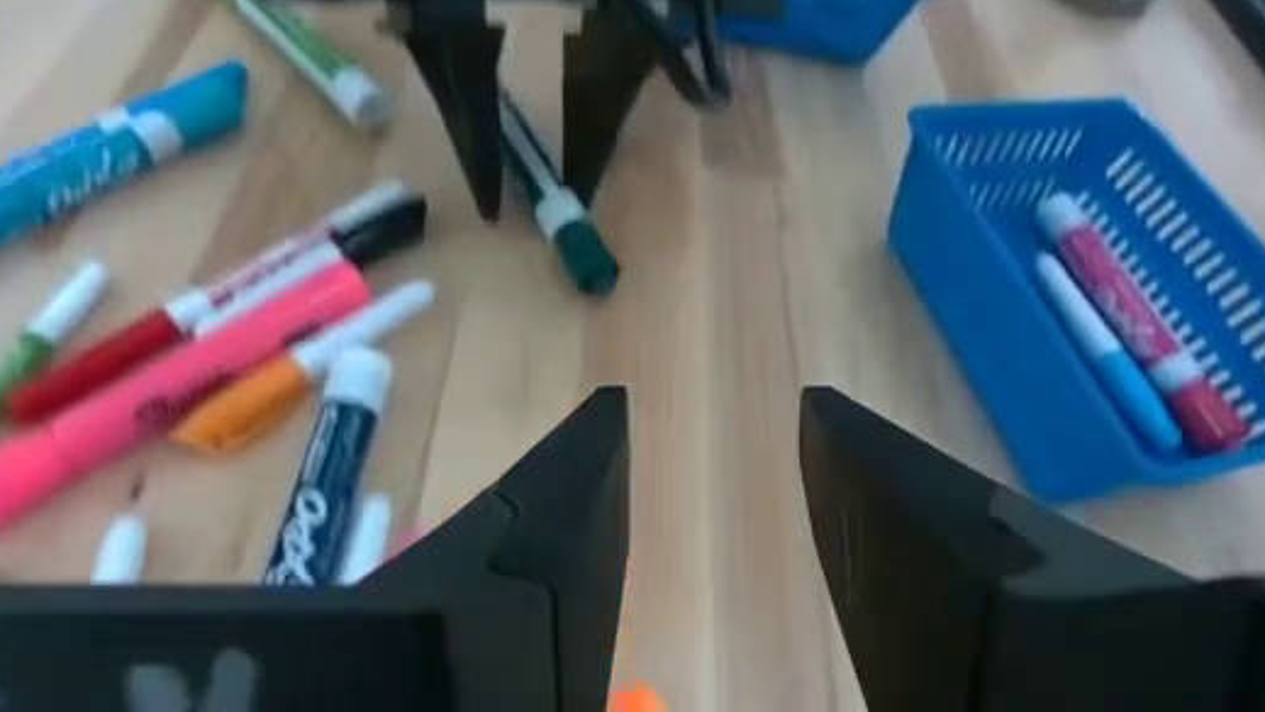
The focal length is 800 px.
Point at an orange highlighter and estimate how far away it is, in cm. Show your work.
Location: (254, 403)
Edge pixels: (187, 445), (433, 297)
Apparent size = sqrt((433 - 187)^2 + (445 - 297)^2) = 287 px
Actual size ≈ 8.4 cm
Depth = focal length * actual size / apparent size = 800 * 8.4 / 287 = 23.4 cm
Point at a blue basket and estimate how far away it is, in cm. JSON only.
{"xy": [1007, 152], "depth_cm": 32.9}
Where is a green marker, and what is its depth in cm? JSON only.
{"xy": [330, 69], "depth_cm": 31.3}
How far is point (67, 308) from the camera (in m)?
0.239
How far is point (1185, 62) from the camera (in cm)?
47.2
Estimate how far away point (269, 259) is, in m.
0.261
